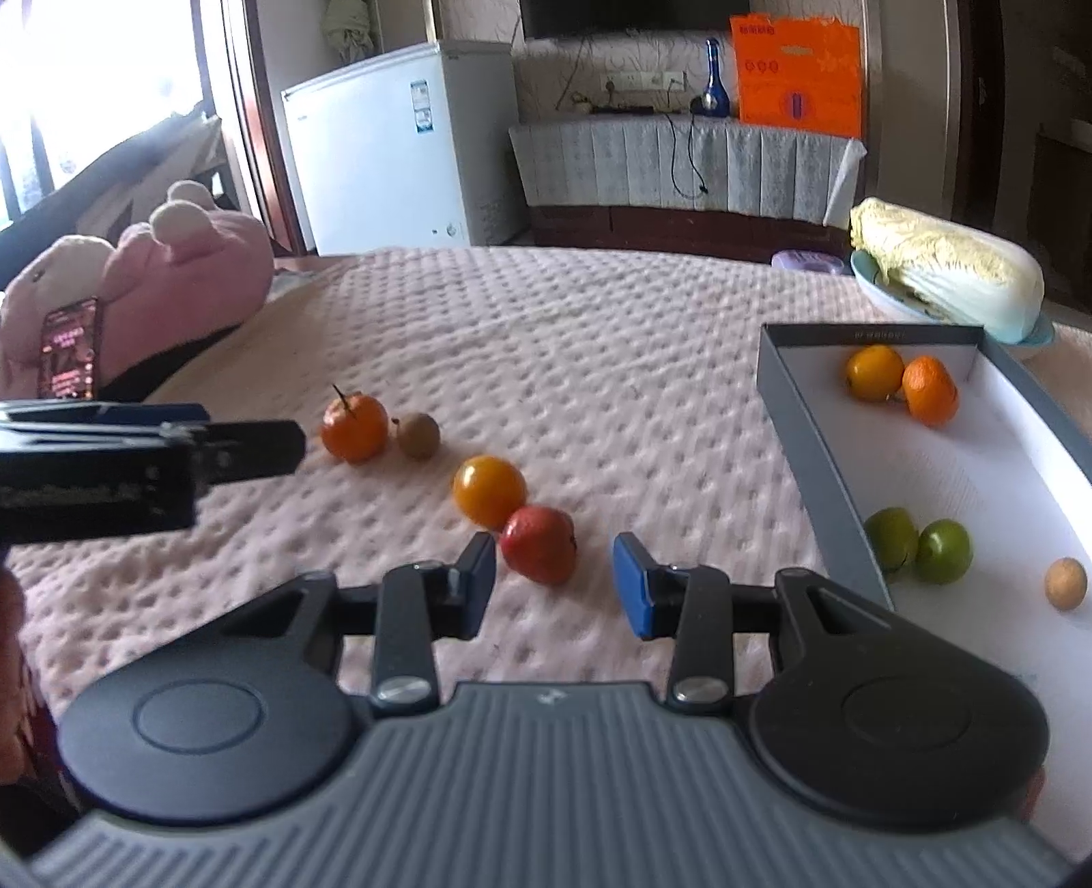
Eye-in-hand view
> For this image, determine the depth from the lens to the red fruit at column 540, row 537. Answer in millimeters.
About 183 mm
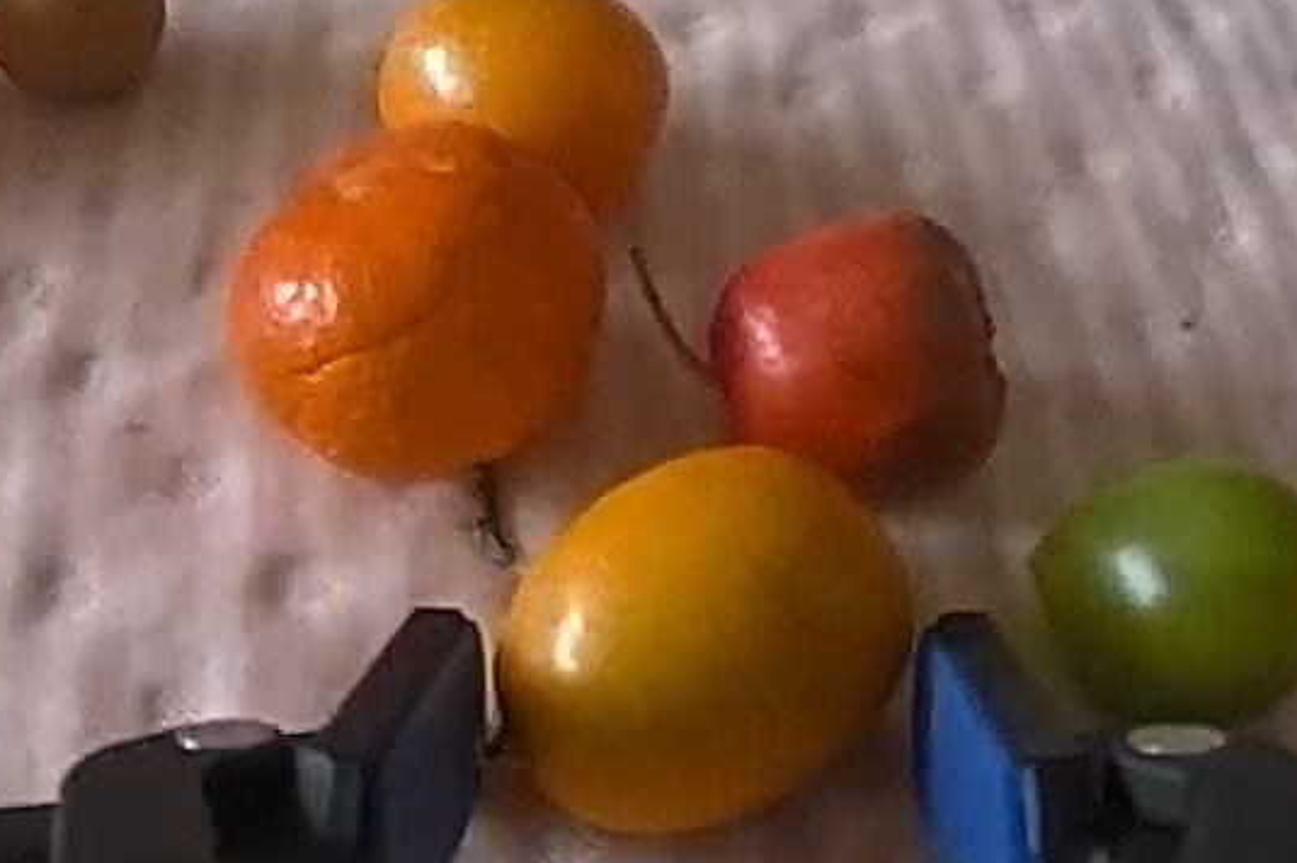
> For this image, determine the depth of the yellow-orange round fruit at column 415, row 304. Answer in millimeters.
About 176 mm
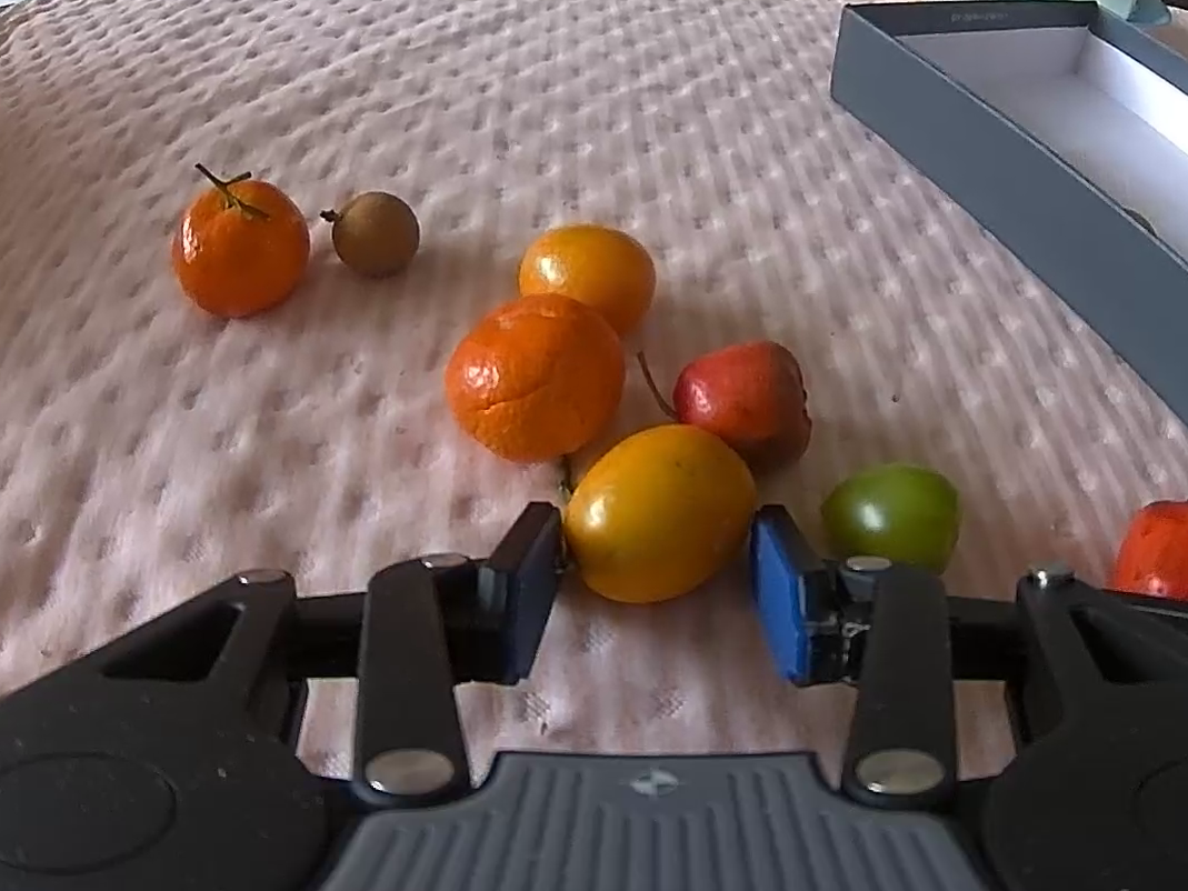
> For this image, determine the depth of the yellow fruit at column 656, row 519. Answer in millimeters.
About 144 mm
